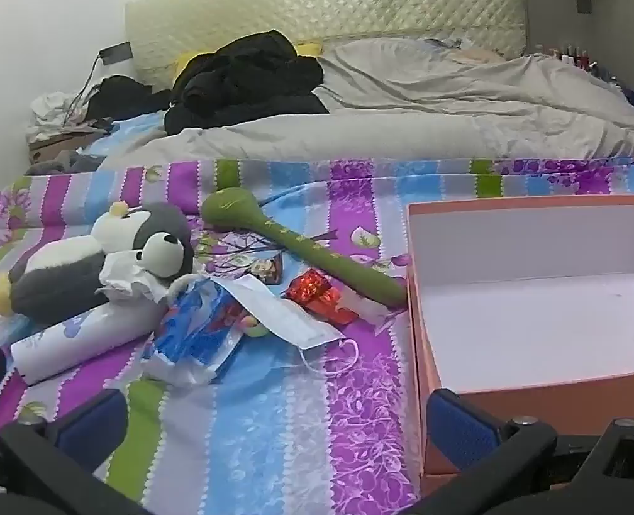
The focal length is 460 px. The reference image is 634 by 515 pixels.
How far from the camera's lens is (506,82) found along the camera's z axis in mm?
1152

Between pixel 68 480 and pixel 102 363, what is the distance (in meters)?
0.550

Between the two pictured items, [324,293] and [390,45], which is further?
[390,45]

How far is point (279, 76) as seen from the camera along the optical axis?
1207mm

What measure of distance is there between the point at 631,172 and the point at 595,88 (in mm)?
528

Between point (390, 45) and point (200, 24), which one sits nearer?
point (390, 45)

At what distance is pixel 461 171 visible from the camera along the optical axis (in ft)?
2.723

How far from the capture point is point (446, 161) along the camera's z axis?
826 millimetres

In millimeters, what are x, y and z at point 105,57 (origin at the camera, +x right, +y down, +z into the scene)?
(-1036, -1021, 2017)

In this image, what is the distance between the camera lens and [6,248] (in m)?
0.880

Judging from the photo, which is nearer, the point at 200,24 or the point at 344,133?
the point at 344,133

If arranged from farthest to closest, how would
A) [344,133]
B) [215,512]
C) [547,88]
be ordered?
[547,88]
[344,133]
[215,512]

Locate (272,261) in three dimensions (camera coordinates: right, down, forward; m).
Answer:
(-0.063, 0.005, 0.663)

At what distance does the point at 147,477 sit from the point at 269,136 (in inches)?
28.80

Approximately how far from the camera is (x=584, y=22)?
1.826m

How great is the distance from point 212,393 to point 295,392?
8.8 centimetres

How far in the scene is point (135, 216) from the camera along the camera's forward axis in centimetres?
66.3

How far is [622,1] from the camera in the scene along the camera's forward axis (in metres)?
1.522

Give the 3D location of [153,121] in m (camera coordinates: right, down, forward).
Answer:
(-0.640, -0.547, 1.720)

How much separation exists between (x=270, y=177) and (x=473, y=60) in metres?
0.830

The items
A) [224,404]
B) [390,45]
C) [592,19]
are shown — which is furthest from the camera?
[592,19]

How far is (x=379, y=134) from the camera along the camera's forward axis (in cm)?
87.1

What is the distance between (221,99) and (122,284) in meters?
0.805
